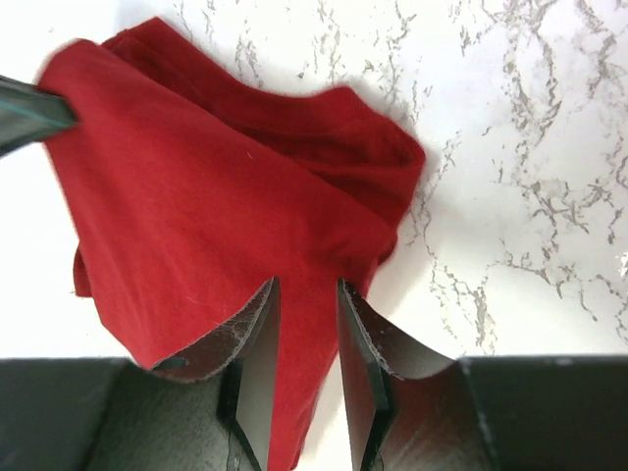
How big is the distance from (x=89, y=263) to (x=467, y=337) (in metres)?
0.233

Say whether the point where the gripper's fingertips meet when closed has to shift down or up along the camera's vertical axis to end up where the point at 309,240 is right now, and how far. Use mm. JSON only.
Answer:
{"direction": "up", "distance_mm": 19}

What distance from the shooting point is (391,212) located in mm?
167

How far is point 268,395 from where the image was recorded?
0.339 feet

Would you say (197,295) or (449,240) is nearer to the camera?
(449,240)

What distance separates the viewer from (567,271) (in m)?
0.145

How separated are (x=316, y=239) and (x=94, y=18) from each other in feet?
0.847

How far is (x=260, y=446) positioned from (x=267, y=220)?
91mm

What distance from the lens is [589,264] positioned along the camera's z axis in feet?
0.461

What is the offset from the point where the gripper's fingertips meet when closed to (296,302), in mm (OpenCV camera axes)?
(-5, 8, 15)

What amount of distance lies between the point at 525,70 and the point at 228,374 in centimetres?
14.5

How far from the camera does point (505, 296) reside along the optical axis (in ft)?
0.523

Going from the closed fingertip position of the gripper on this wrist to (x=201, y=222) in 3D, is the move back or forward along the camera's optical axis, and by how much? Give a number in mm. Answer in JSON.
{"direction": "forward", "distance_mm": 28}

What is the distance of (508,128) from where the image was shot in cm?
14.5

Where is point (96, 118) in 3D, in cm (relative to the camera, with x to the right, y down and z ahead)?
(-10.1, -5.5, 17.8)

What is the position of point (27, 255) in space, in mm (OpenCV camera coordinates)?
(-340, 23, 453)

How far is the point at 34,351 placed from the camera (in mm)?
516

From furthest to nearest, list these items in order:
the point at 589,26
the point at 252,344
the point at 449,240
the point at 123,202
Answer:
the point at 123,202 > the point at 449,240 > the point at 589,26 > the point at 252,344

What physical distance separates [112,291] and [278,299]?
172 millimetres

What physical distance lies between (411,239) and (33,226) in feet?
1.424

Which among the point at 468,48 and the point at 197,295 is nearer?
the point at 468,48

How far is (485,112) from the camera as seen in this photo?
14.9cm

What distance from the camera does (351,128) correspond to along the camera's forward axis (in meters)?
0.172

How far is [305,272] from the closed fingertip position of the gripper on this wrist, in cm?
1.3

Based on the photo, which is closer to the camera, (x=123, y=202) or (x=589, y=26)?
(x=589, y=26)

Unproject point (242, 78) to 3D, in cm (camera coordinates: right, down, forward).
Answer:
(-3.9, -8.8, 21.3)

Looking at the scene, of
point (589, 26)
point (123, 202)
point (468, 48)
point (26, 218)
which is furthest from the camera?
point (26, 218)
